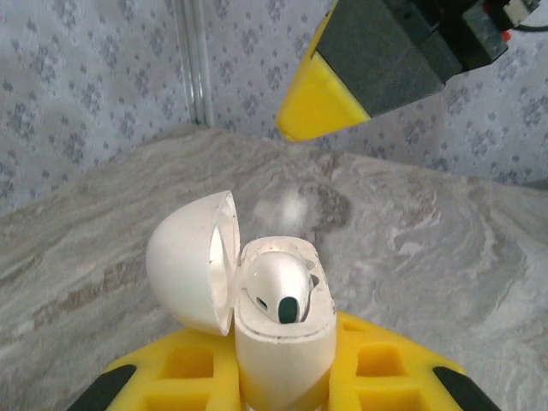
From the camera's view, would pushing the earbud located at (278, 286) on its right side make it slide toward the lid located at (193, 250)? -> yes
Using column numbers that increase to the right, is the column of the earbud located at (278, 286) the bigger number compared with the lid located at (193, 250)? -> yes
